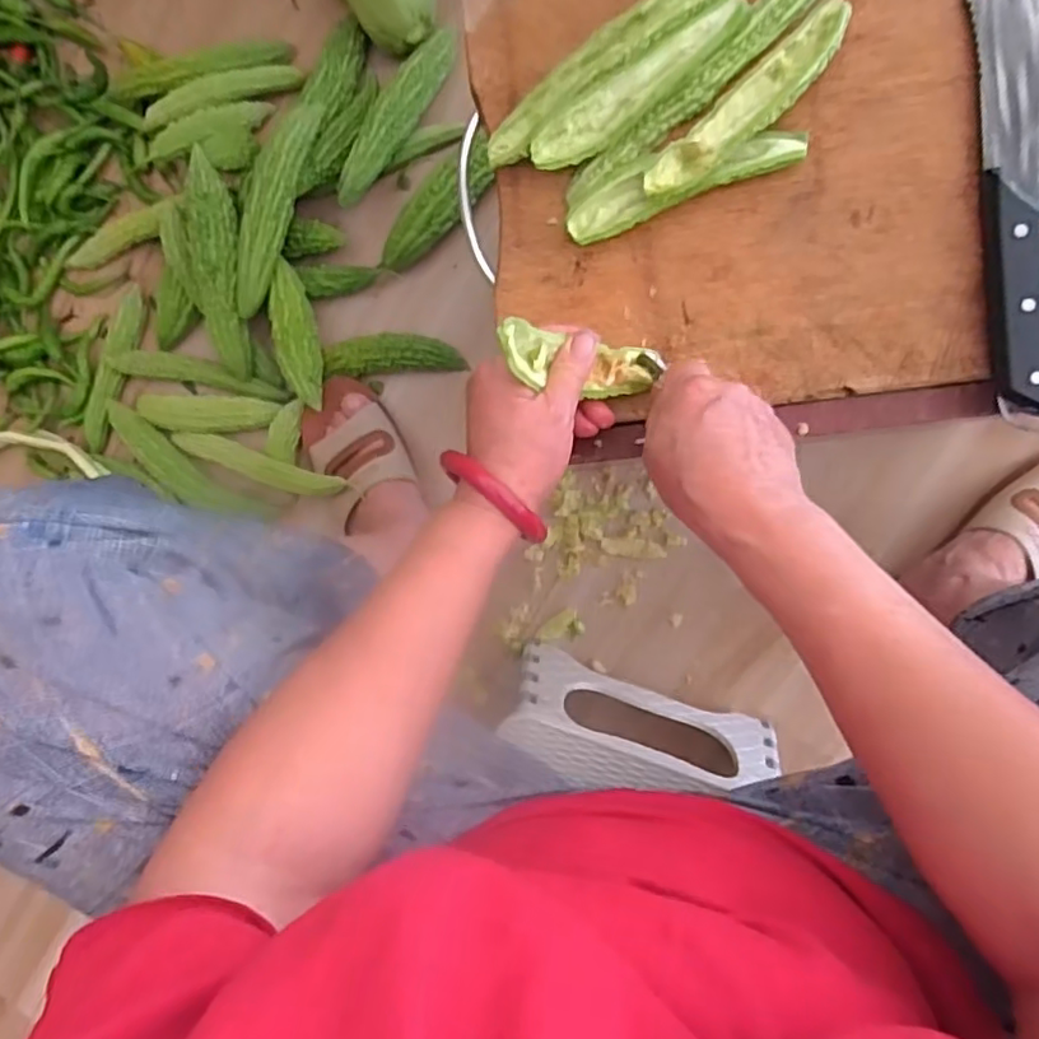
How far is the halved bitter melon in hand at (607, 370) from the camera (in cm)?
38.9
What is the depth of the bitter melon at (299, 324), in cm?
67.9
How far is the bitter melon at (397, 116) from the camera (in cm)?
67.2
